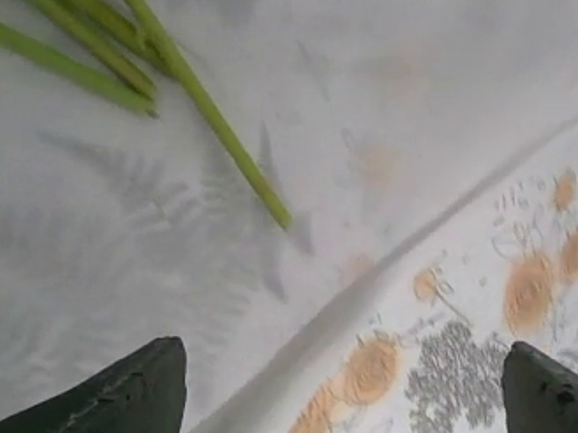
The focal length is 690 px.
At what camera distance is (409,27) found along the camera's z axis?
10.02 inches

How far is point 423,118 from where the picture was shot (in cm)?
26.6

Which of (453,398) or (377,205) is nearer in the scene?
(377,205)

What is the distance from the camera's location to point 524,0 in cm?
29.2

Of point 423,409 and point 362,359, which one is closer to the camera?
point 362,359

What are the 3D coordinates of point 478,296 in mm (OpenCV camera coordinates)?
(85, 36, 302)

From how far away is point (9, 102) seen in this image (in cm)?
17.8

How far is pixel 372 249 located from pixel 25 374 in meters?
0.128

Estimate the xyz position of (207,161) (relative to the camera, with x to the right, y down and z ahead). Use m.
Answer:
(-0.024, -0.016, 0.212)

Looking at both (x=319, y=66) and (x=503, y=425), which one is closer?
(x=319, y=66)

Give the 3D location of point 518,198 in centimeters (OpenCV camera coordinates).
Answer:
(10.6, -0.9, 31.0)

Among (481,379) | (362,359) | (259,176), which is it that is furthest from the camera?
(481,379)

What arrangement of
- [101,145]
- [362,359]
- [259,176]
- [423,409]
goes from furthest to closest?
[423,409], [362,359], [259,176], [101,145]

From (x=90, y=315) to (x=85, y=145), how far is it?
0.047 meters

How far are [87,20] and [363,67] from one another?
9.8cm

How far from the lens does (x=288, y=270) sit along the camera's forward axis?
0.773 ft

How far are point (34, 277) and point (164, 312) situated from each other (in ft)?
0.132

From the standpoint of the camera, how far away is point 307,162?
0.235 m

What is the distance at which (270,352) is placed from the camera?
23.6 centimetres

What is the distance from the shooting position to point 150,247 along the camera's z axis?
0.671ft

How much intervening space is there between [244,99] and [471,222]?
0.125 m

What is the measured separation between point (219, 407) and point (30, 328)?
0.225 feet

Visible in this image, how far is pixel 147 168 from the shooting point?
0.659 ft
